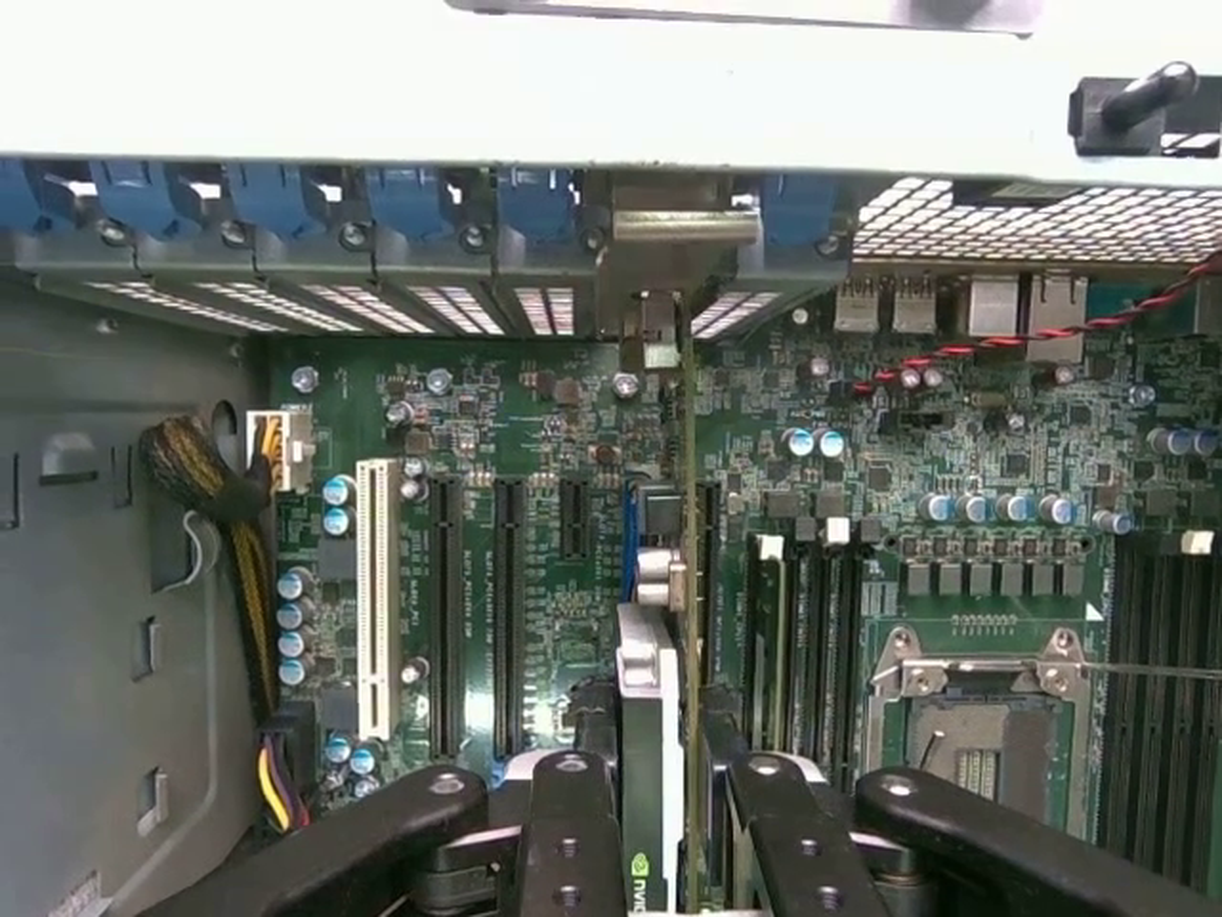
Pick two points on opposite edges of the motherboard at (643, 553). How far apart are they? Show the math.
Actual size ~ 27.6 cm
Edges: (277, 538), (1124, 574)
Size in pixels = sqrt((1124 - 277)**2 + (574 - 538)**2) = 848 px
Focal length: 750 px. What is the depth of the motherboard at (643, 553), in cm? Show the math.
Distance = focal length * actual size / size in pixels = 750 * 27.6 / 848 = 24.4 cm
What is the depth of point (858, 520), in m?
0.24
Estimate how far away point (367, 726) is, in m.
0.23
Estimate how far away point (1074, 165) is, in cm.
9.1
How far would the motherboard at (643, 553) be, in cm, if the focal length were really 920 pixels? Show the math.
Distance = focal length * actual size / size in pixels = 920 * 27.6 / 848 = 29.9 cm
